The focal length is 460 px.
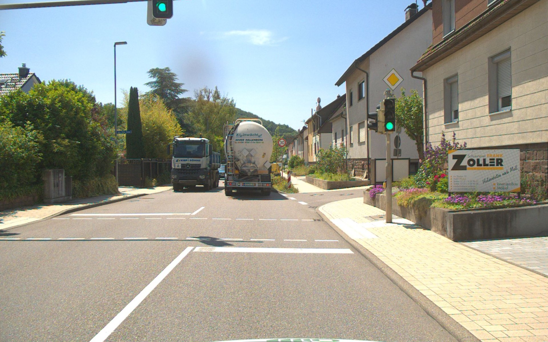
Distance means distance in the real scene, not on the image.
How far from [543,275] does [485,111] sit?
8.04 m

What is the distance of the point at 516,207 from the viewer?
949 cm

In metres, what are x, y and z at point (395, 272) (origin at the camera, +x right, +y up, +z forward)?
(1.70, -1.44, 6.71)

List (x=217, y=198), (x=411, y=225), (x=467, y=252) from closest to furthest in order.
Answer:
(x=467, y=252), (x=411, y=225), (x=217, y=198)

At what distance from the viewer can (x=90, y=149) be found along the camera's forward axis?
20.9m

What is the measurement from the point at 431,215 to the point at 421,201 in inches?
27.6

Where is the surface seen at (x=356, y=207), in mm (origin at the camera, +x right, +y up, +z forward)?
(2793, -1336, 16420)

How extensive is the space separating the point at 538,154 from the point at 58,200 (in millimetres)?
16787

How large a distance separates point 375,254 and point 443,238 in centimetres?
230

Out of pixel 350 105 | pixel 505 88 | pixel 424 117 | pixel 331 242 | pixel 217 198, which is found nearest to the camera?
pixel 331 242

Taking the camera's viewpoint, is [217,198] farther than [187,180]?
No

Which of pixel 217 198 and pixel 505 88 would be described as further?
pixel 217 198

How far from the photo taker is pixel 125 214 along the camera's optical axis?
1527cm

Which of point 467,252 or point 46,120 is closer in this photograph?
point 467,252

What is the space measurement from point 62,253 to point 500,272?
713 cm

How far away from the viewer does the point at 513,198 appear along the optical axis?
9883 millimetres

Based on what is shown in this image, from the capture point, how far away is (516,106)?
38.0ft

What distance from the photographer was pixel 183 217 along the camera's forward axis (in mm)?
14418

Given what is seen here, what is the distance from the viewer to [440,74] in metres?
16.6

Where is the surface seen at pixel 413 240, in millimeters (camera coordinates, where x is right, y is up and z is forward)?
(2763, -1407, 9396)

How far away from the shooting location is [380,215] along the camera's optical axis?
13.5 m

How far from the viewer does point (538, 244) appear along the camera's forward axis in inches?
331

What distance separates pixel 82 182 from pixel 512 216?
18.6 meters
